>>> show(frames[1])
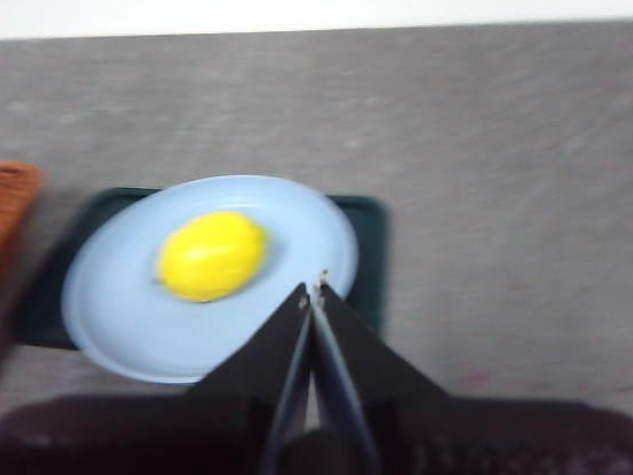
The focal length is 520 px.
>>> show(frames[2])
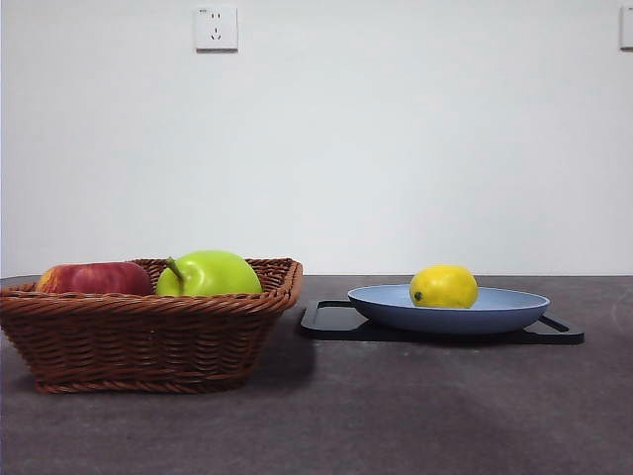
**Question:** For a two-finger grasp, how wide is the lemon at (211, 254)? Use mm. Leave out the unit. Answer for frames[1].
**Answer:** 72

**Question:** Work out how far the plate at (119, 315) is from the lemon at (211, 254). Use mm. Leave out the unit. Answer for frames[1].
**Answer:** 82

